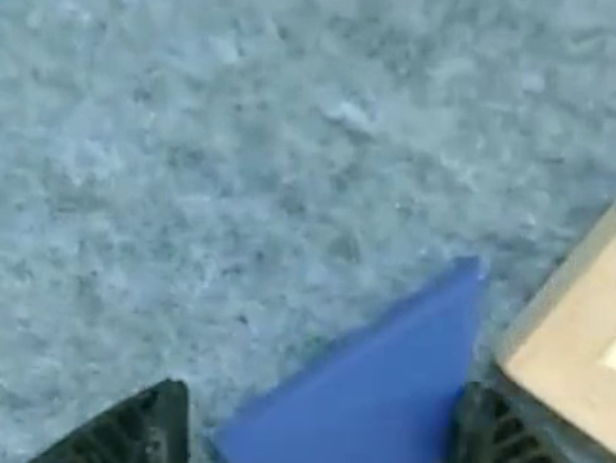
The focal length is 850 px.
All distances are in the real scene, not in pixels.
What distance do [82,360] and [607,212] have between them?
80 millimetres

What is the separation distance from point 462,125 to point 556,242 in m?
0.021

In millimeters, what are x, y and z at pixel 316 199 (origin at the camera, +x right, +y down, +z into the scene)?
(1, -5, 122)

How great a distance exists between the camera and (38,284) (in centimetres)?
12.7

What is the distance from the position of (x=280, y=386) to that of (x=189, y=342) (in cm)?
1.5

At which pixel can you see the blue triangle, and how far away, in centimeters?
[356, 456], 12.4 centimeters

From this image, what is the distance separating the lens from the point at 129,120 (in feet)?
0.394

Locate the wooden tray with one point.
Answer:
(571,360)

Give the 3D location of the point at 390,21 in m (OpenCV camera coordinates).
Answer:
(0.011, -0.028, 0.116)

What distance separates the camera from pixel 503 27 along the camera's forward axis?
11.5cm

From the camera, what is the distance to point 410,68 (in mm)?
117

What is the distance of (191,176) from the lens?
0.400 ft

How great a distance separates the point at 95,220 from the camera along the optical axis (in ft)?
0.407

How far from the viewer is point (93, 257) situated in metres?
0.126

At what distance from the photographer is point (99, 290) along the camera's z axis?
0.417 feet
